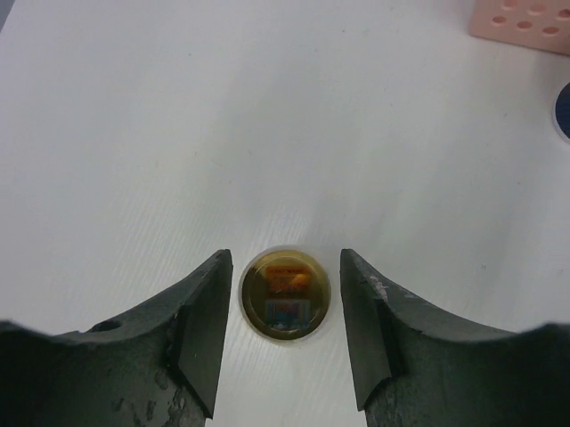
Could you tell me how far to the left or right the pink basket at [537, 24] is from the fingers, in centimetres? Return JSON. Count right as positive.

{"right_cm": 15.0}

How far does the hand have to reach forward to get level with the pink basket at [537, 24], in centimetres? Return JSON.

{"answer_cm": 13.4}

